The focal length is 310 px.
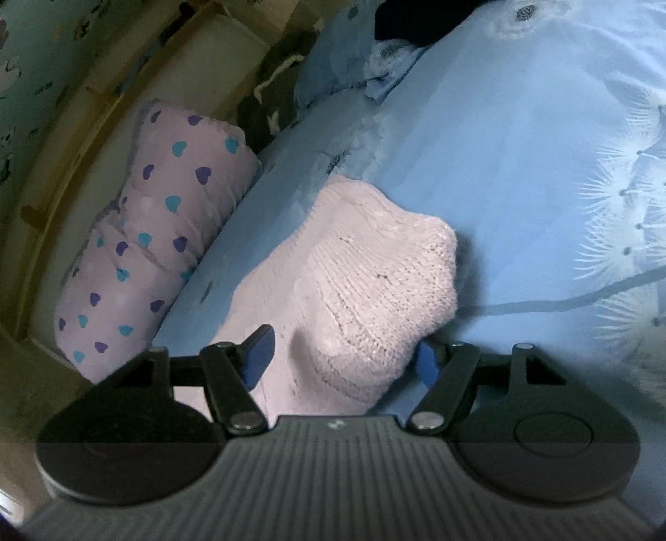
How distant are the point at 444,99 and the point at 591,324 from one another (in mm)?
245

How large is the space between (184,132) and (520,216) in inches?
30.18

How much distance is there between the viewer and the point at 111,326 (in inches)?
26.08

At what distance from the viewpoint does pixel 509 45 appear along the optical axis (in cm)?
21.4

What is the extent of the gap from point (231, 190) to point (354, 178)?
21.04 inches

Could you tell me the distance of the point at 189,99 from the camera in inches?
42.62

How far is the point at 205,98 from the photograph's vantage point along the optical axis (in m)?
1.108

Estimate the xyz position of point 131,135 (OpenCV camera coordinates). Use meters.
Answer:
(-0.875, -0.524, 1.014)

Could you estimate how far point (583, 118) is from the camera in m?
0.122

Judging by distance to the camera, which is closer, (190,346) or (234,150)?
(190,346)

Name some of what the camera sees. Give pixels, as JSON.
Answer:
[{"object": "garment", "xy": [374, 271]}]

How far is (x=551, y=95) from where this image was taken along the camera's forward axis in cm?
14.9

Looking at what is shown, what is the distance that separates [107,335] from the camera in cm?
66.1

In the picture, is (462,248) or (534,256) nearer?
(534,256)

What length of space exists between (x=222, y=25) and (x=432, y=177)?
1.402 m

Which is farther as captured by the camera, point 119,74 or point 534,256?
point 119,74

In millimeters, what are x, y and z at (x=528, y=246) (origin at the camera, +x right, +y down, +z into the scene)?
(87, -6, 122)

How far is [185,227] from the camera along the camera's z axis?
69.9 cm
